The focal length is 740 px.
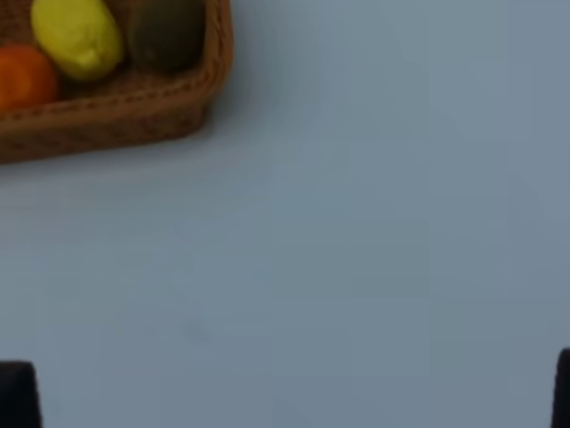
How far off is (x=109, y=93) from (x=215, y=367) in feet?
0.81

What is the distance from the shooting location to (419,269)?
0.46 meters

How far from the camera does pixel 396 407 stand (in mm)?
410

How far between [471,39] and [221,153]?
210mm

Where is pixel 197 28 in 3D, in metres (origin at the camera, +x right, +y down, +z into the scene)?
(-0.064, -0.137, 0.545)

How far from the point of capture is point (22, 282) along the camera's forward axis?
48.5cm

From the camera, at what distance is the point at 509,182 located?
48.6 cm

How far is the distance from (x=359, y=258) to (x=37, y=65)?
0.879 ft

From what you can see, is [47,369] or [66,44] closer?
[47,369]

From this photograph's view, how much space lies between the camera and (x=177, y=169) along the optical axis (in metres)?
0.53

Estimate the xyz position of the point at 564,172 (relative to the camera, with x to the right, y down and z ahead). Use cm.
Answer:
(18.1, -2.7, 48.6)

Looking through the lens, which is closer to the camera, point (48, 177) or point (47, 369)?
point (47, 369)

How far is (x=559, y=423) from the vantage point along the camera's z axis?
129mm

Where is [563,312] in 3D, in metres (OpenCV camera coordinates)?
(0.159, 0.056, 0.431)

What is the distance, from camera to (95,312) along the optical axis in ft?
1.53

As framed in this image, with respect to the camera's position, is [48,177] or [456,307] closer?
[456,307]

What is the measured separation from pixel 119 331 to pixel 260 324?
88 mm

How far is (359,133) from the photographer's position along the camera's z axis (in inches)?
20.66

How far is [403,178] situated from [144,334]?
0.649 ft

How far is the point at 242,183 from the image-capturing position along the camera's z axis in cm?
51.1

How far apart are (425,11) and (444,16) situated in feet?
0.05
